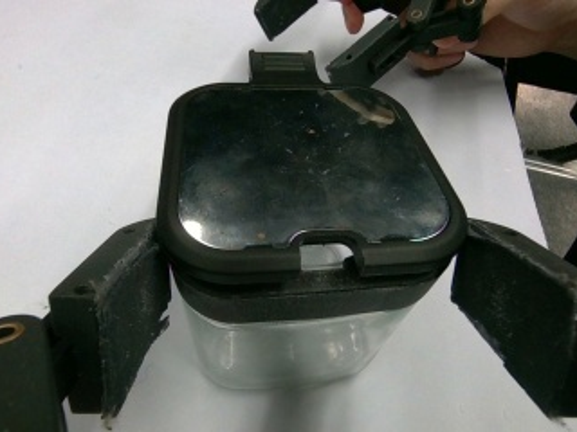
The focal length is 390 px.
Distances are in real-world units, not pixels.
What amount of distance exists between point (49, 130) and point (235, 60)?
14.0cm

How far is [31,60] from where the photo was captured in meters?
0.28

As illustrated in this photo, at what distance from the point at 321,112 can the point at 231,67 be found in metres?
0.21

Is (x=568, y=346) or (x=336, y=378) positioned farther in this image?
(x=336, y=378)

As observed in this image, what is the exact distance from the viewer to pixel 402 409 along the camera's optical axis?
154mm

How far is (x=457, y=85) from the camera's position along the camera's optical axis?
29.7 cm

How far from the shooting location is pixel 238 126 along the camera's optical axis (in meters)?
0.09

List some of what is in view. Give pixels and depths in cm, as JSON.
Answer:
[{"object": "container", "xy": [311, 170], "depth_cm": 8.7}]

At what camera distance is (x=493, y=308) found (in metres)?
0.09

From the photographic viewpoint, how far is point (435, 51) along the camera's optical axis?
26.6cm

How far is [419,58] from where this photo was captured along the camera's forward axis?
0.925ft

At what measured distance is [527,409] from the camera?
0.518ft

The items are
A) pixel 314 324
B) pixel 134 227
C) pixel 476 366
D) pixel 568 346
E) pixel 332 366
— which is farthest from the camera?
pixel 476 366

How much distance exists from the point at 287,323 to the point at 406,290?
0.03 m

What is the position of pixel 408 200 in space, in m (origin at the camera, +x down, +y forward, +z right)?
(-0.004, 0.093, 0.028)

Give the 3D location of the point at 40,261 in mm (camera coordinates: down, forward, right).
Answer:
(22, 180, -117)

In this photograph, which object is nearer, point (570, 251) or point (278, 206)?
point (278, 206)

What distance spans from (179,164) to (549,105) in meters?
1.71
